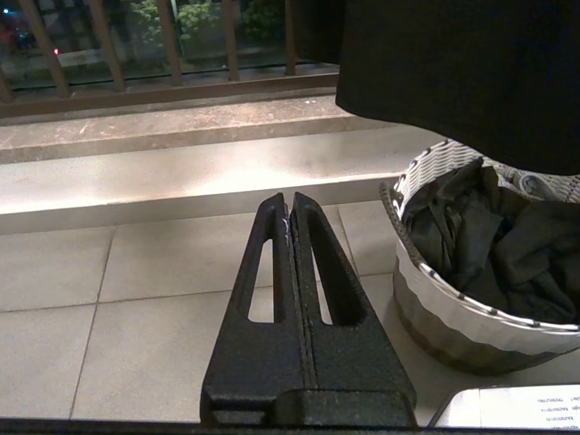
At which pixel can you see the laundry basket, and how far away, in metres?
(446, 290), 0.511 metres

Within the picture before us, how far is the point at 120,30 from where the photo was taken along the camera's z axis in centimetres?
77.3

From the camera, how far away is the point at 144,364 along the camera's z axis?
71.3cm

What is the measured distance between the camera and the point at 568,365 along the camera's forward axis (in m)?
0.719

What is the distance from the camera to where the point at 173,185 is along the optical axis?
0.933 meters

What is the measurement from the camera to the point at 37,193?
34.97 inches

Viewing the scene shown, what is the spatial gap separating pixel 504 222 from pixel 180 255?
25.56 inches

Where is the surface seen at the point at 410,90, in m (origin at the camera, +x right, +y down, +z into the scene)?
(0.112, -0.118, 0.378)

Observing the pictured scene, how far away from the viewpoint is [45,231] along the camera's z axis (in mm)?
946

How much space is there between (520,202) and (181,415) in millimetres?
653

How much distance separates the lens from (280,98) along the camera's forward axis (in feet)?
2.908

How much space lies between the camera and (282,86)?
2.890 feet

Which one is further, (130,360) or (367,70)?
(130,360)

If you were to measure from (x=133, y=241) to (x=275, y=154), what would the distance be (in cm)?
40.4

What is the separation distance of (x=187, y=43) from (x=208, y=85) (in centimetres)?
9.9

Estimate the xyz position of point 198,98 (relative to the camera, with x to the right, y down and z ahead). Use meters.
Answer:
(-0.201, -0.264, 0.856)

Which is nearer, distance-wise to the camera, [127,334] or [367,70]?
[367,70]

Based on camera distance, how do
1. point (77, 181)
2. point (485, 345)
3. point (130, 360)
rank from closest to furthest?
point (485, 345), point (130, 360), point (77, 181)
